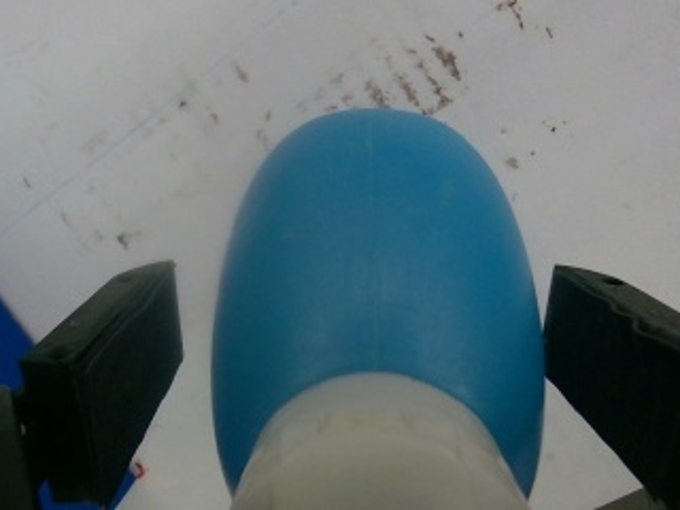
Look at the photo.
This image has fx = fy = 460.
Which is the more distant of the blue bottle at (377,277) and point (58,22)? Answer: Point (58,22)
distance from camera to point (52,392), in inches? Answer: 2.4 inches
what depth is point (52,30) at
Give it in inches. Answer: 8.4 inches
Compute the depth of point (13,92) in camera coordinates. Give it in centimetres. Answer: 22.0 centimetres
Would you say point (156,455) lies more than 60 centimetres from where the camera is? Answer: Nope
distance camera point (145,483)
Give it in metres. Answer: 0.261 metres
